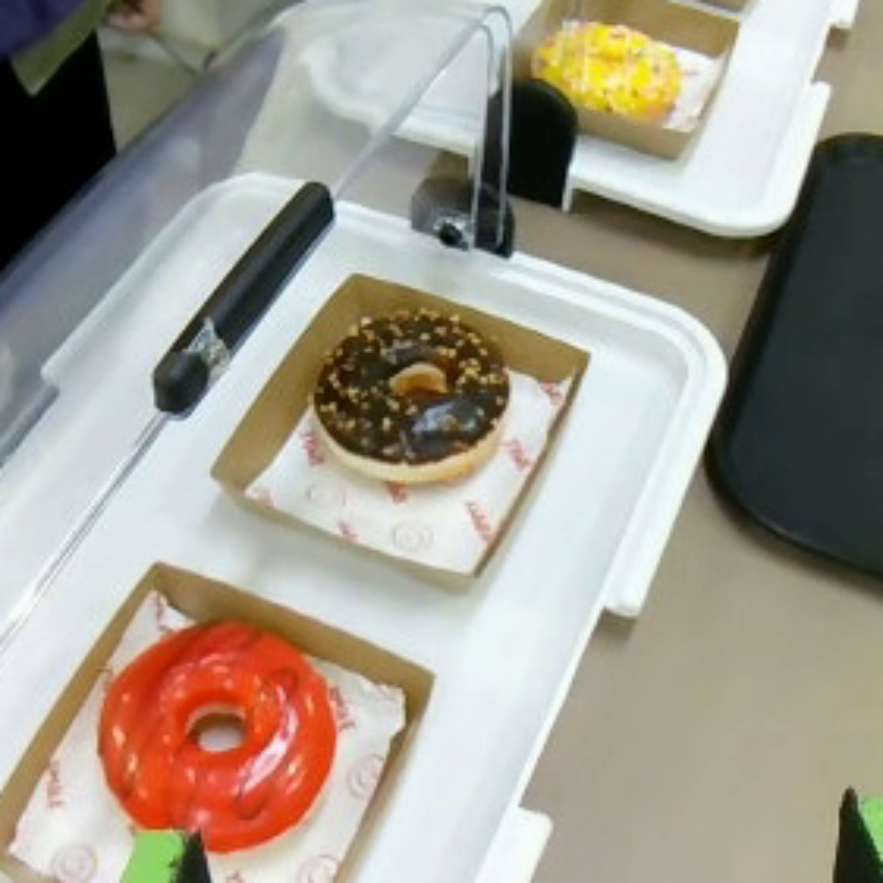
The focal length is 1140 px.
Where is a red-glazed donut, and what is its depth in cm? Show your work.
Pixel: (243, 793)
Edges: (102, 736), (334, 736)
Apparent span = 334 - 102 = 232 px
Real span ≈ 9.1 cm
Distance from the camera = focal length · real span / apparent span = 1140 · 9.1 / 232 = 44.7 cm
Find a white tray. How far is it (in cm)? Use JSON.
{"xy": [733, 183], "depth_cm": 66.7}
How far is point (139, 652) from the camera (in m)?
0.468
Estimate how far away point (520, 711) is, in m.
0.473
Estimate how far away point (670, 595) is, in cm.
51.3
